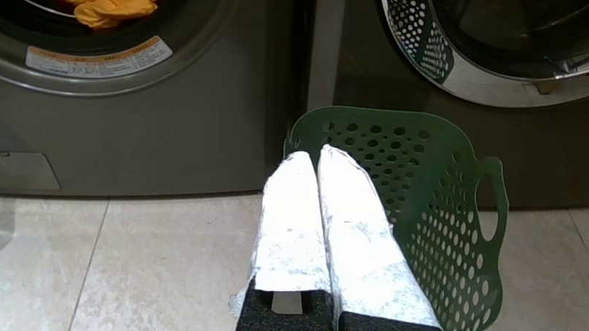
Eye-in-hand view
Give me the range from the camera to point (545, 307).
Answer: Point (545, 307) appears at a camera distance of 36.2 in.
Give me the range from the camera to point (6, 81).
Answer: Point (6, 81) appears at a camera distance of 31.0 in.
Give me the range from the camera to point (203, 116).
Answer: Point (203, 116) appears at a camera distance of 34.6 in.
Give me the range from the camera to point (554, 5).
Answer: Point (554, 5) appears at a camera distance of 27.6 in.
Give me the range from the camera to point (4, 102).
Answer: Point (4, 102) appears at a camera distance of 32.3 in.
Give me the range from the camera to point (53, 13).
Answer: Point (53, 13) appears at a camera distance of 32.9 in.
